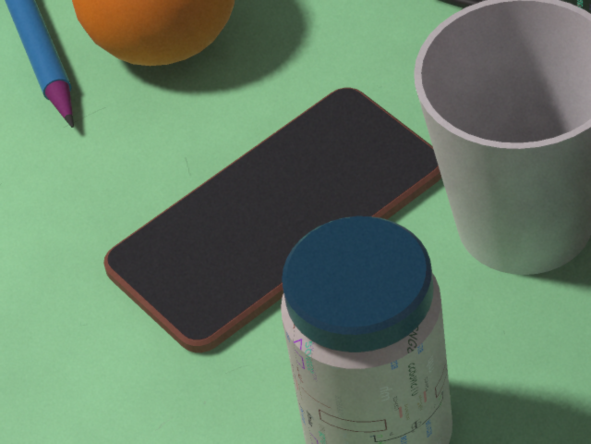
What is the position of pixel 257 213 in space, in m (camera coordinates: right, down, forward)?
(-0.017, -0.004, 0.942)

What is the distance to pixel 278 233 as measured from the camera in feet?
3.061

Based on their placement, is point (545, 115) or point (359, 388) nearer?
point (359, 388)

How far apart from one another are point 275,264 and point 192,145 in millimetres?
91

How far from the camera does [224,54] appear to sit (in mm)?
1019

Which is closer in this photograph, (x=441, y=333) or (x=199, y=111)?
(x=441, y=333)

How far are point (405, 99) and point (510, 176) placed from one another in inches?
5.82

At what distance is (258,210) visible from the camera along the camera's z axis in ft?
3.093

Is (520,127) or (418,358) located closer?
(418,358)

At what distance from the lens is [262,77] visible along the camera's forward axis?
100.6 centimetres

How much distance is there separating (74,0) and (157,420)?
0.219 metres

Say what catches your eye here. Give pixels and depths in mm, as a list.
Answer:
- phone [263,215]: 941 mm

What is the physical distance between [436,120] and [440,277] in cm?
9.7

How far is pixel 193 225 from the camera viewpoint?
0.941 meters

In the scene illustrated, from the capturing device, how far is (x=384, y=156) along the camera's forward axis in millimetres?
955

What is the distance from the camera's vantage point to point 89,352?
0.912 m

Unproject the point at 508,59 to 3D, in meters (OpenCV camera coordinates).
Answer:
(0.091, -0.070, 0.905)

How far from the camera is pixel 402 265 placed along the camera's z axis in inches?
30.91
